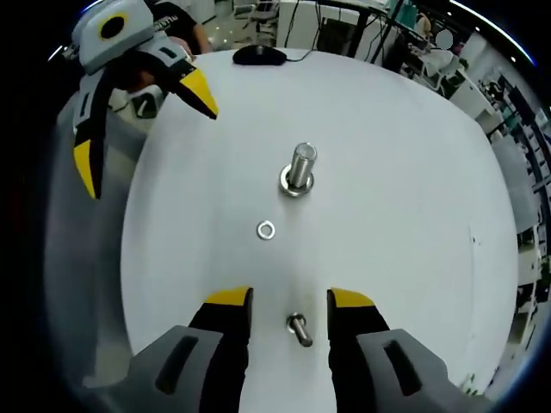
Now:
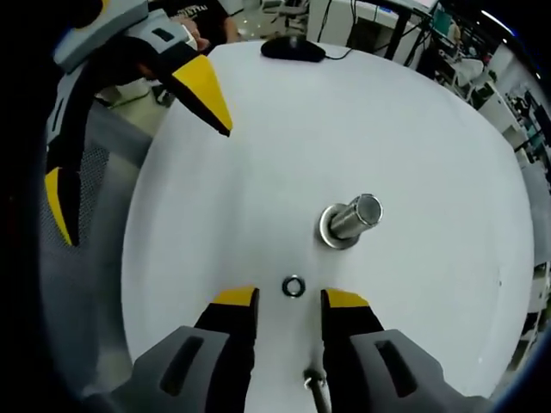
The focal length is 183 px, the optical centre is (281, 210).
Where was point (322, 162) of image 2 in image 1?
[283, 140]
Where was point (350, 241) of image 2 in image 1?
[306, 188]
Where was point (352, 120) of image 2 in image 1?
[308, 108]
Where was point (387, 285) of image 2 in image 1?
[349, 229]
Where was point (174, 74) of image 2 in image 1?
[181, 81]
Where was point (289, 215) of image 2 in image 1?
[260, 179]
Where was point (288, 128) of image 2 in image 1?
[257, 118]
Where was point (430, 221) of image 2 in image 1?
[382, 179]
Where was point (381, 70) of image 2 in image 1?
[339, 67]
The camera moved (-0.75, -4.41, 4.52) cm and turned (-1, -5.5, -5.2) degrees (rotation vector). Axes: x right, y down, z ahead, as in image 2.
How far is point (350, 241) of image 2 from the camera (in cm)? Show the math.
Match in image 1: (306, 188)
Lens distortion: small
With the camera's turn undone = (306, 188) rotated by (1, 5.5, 5.2) degrees = (326, 188)
Parallax in y = 188 - 241 = -53 px
Pixels from centre = 188 - 210 = -22 px
Depth = (focal length * move down - pixels from centre * move ahead) / parallax = (183 * (-4.41) - (-22) * 4.52) / (-53) = (-807.03 - (-99.44)) / (-53) = -707.59 / (-53) = 13.4 cm
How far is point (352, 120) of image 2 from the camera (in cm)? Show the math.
Match in image 1: (308, 108)
Lens distortion: too large to triangulate
Estimated depth: about 18.7 cm
